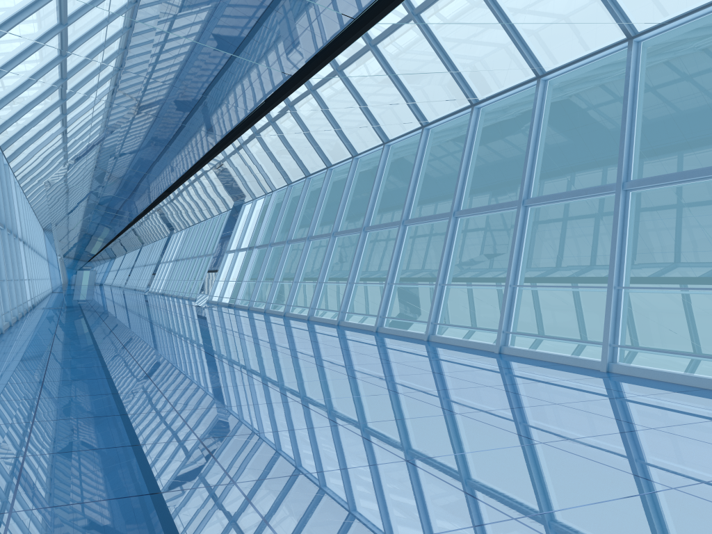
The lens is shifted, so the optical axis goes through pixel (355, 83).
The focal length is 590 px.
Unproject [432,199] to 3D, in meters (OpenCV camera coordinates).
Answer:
(5.30, 8.04, 40.94)

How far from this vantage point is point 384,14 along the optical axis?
19.9 ft

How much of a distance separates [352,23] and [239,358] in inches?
188

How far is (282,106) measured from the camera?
9234 millimetres

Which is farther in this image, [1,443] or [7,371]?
[7,371]

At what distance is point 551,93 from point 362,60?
157 feet

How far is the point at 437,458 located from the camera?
3469 millimetres

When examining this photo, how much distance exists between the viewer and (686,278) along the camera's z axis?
164ft

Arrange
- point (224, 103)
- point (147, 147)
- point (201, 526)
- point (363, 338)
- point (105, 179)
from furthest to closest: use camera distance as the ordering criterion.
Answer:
point (105, 179), point (147, 147), point (363, 338), point (224, 103), point (201, 526)

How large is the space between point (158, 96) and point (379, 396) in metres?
6.17

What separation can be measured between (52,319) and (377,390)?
41.4ft

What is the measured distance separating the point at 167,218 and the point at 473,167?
2403 cm

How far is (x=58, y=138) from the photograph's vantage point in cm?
1399

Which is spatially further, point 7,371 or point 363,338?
point 363,338

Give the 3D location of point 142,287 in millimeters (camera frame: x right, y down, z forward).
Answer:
(-18827, 17959, 51836)

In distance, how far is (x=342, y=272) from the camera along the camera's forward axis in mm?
33995

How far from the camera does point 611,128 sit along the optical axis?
52.9 m

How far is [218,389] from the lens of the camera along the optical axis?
18.4 ft

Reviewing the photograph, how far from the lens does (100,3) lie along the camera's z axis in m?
6.86

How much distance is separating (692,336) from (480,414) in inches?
2147

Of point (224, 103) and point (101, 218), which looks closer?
point (224, 103)

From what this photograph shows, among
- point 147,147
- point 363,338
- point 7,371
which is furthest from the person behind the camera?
point 147,147

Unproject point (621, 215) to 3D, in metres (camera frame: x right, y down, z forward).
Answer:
(3.47, 1.73, 7.71)
